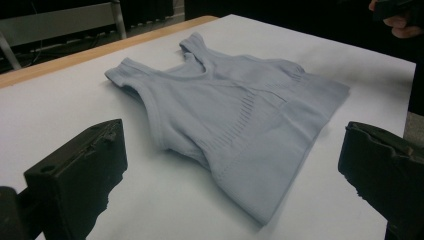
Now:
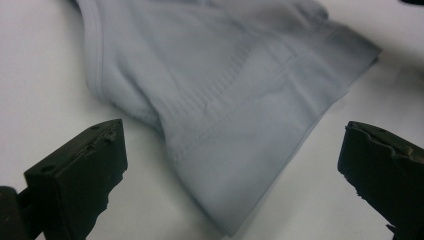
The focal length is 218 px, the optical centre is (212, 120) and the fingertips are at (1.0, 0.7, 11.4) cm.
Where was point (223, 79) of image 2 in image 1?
[239, 123]
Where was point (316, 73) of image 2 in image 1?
[303, 111]
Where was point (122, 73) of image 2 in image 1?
[174, 128]
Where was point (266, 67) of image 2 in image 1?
[266, 112]
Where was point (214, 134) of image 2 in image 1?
[241, 159]
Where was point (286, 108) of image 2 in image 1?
[286, 137]
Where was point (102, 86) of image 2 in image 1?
[163, 138]
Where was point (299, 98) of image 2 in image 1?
[294, 129]
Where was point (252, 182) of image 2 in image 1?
[273, 188]
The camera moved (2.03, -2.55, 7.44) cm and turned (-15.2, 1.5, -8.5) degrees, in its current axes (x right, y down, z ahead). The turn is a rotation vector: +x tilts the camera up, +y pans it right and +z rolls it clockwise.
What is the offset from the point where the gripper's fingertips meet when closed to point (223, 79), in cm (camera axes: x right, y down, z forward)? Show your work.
Same point in image 1: (239, 123)
Lens distortion: small
Without the rotation = (239, 123) rotated by (15.2, -1.5, 8.5) degrees = (238, 68)
Parallax in x = 238 - 223 = 15 px
Pixels from centre = 238 - 212 = 26 px
Depth = (focal length * move right - pixels from centre * move ahead) / parallax = (218 * 2.03 - 26 * 7.44) / 15 = (442.54 - 193.44) / 15 = 249.1 / 15 = 16.6 cm
Right of the camera = (x - centre x) * depth / focal length = (223 - 212) * 16.6 / 218 = 0.8 cm
Down from the camera = (y - centre y) * depth / focal length = (79 - 120) * 16.6 / 218 = -3.1 cm
Offset = (right, down, depth) - fingertips = (0.8, -3.1, 16.6) - (1.0, 0.7, 11.4) = (-0.2, -3.8, 5.2) cm
If I closed now, would that point be between the fingertips? no
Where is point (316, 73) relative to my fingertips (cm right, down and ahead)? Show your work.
Same point in image 1: (303, 111)
Lens distortion: small
Without the rotation = (303, 111) rotated by (15.2, -1.5, 8.5) degrees = (304, 66)
Parallax in x = 304 - 316 = -12 px
Pixels from centre = 304 - 212 = 92 px
Depth = (focal length * move right - pixels from centre * move ahead) / parallax = (218 * 2.03 - 92 * 7.44) / (-12) = (442.54 - 684.48) / (-12) = -241.94 / (-12) = 20.2 cm
Right of the camera = (x - centre x) * depth / focal length = (316 - 212) * 20.2 / 218 = 9.6 cm
Down from the camera = (y - centre y) * depth / focal length = (73 - 120) * 20.2 / 218 = -4.4 cm
Offset = (right, down, depth) - fingertips = (9.6, -4.4, 20.2) - (1.0, 0.7, 11.4) = (8.6, -5.1, 8.8) cm
If I closed now, would that point be between the fingertips? no
